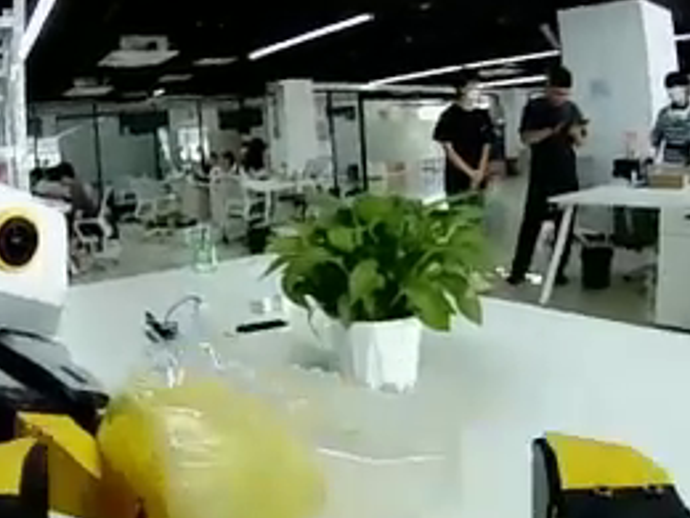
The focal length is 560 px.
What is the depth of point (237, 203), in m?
6.208
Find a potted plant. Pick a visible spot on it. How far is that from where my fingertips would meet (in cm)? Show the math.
Where the fingertips would meet: pixel (337, 432), depth ≈ 12.8 cm
Potted plant: pixel (388, 264), depth ≈ 82.8 cm
Forward = object depth − fingertip depth = 82.8 − 12.8 = 70.0 cm
Right of the fingertips ≈ 13.5 cm
Down from the fingertips ≈ 3.5 cm
Total distance = √(forward² + right² + down²) = √(70.0² + 13.5² + 3.5²) = 71.4 cm
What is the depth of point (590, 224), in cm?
430.4
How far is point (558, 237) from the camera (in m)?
3.459
